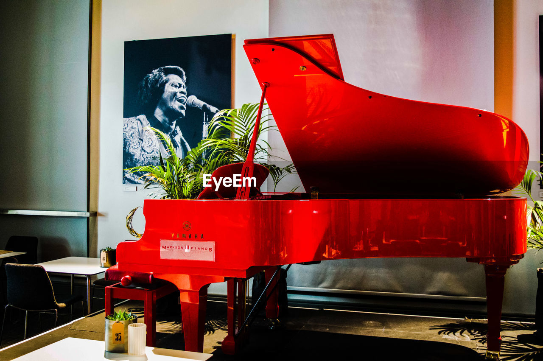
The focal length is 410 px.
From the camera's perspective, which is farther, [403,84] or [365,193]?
[403,84]

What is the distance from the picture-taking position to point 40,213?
468 centimetres

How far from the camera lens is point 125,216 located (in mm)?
4598

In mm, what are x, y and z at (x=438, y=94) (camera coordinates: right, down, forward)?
(1569, -805, 3842)

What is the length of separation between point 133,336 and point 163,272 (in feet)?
2.02

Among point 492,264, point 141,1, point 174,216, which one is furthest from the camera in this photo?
point 141,1

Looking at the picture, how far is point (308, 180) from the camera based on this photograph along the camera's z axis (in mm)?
3043

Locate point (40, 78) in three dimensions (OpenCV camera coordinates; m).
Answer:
(-2.70, -1.19, 4.77)

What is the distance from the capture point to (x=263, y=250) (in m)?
1.89

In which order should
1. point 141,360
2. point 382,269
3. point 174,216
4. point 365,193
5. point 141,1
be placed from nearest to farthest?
1. point 141,360
2. point 174,216
3. point 365,193
4. point 382,269
5. point 141,1

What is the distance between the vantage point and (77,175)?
4664 mm

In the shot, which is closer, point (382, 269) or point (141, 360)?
point (141, 360)

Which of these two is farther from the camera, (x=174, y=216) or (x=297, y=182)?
(x=297, y=182)

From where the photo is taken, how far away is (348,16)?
13.2 ft

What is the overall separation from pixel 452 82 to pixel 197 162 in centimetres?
252

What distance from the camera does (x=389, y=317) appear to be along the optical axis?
3.64 metres

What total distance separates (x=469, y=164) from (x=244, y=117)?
6.29ft

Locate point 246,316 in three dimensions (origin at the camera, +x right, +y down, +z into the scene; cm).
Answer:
(-19, 104, 312)

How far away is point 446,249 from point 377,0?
274 cm

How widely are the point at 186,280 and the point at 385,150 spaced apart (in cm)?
145

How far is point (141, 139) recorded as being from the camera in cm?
453

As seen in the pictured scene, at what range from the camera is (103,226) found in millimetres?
4656

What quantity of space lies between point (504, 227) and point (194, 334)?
177cm
